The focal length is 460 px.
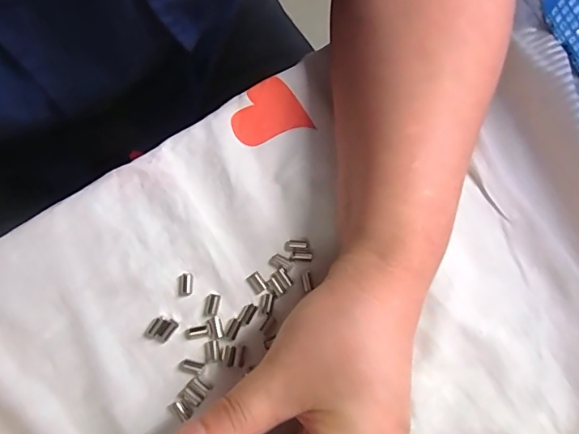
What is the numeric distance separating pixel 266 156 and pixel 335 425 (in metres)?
0.149

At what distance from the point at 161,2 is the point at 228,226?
0.116m

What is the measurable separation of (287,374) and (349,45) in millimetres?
161

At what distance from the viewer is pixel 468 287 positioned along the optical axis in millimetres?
248

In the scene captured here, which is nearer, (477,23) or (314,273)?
(477,23)

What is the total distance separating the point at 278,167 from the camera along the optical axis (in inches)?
10.45

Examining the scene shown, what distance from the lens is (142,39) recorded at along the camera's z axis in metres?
0.227

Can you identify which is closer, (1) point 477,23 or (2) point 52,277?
(1) point 477,23

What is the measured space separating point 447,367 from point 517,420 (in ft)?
0.139

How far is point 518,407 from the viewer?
0.236m

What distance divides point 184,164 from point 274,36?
0.816 ft

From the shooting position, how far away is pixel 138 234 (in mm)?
258

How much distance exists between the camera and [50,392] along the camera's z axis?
0.787ft

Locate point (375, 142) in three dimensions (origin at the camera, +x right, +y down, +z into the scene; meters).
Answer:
(0.039, -0.034, 0.212)

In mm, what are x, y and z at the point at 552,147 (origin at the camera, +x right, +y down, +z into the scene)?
(144, -38, 255)

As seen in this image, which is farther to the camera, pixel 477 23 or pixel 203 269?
pixel 203 269

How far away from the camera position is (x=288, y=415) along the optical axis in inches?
7.12

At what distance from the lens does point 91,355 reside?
24.2 cm

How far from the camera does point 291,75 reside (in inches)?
10.78

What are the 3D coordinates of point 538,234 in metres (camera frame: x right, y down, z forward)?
(0.135, 0.009, 0.252)

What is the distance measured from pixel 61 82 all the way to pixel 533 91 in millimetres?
252
